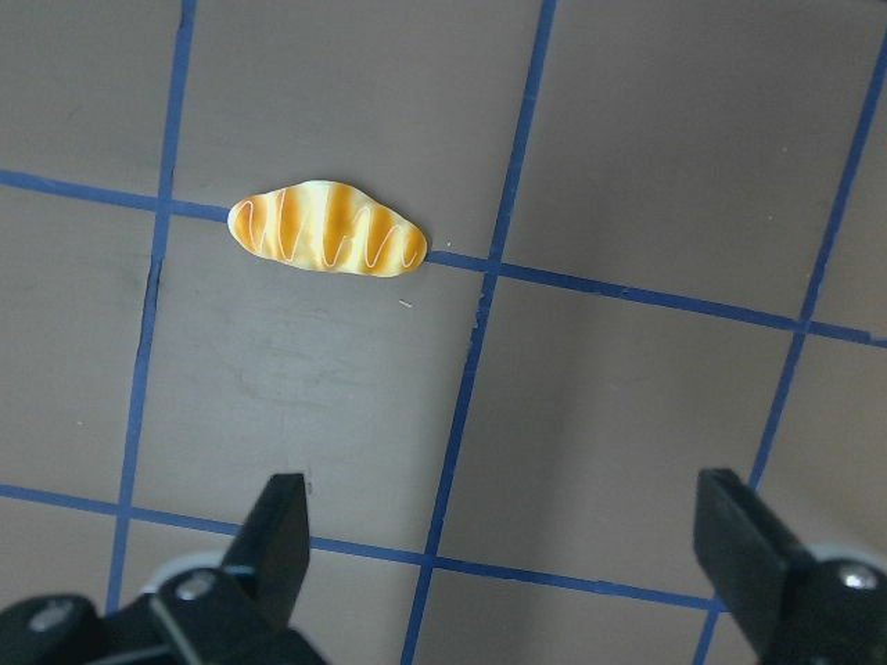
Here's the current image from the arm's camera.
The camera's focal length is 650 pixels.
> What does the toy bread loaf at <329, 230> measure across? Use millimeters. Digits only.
59
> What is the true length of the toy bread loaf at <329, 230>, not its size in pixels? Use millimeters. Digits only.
132
